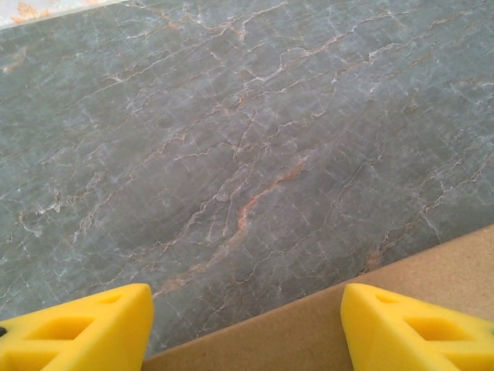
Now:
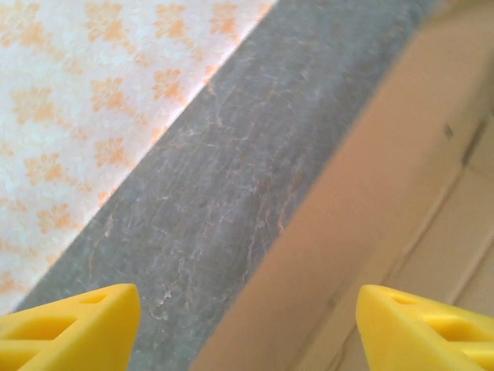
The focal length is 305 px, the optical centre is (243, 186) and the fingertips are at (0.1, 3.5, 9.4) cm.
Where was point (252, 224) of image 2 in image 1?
[211, 189]
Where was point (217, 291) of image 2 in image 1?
[125, 242]
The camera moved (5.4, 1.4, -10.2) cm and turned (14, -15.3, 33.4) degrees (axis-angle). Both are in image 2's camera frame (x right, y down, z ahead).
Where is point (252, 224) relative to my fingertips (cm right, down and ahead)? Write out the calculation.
In image 1: (211, 189)
Lens distortion: small
Without the rotation = (211, 189) rotated by (-14, 15.3, -33.4) degrees = (318, 256)
Shift in x = 318 - 252 = 66 px
Pixels from centre = 318 - 243 = 75 px
Depth = (focal length * move right - pixels from centre * move ahead) / shift = (305 * 5.4 - 75 * (-10.2)) / 66 = (1647 - (-765)) / 66 = 2412 / 66 = 36.5 cm
Right of the camera = (x - centre x) * depth / focal length = (252 - 243) * 36.5 / 305 = 1.1 cm
Down from the camera = (y - centre y) * depth / focal length = (224 - 186) * 36.5 / 305 = 4.5 cm
Offset = (right, down, depth) - fingertips = (1.1, 4.5, 36.5) - (0.1, 3.5, 9.4) = (1.0, 1.0, 27.1) cm
Would the fingertips close on that exact spot? no
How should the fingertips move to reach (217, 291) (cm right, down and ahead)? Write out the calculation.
In image 1: (125, 242)
Lens distortion: small
Without the rotation = (125, 242) rotated by (-14, 15.3, -33.4) degrees = (274, 353)
Shift in y = 353 - 291 = 62 px
Pixels from centre = 353 - 186 = 167 px
Depth = (focal length * move down - pixels from centre * move ahead) / shift = (305 * 1.4 - 167 * (-10.2)) / 62 = (427 - (-1703.4)) / 62 = 2130.4 / 62 = 34.4 cm
Right of the camera = (x - centre x) * depth / focal length = (217 - 243) * 34.4 / 305 = -2.9 cm
Down from the camera = (y - centre y) * depth / focal length = (291 - 186) * 34.4 / 305 = 11.8 cm
Offset = (right, down, depth) - fingertips = (-2.9, 11.8, 34.4) - (0.1, 3.5, 9.4) = (-3.0, 8.3, 25.0) cm
Would the fingertips close on that exact spot? no
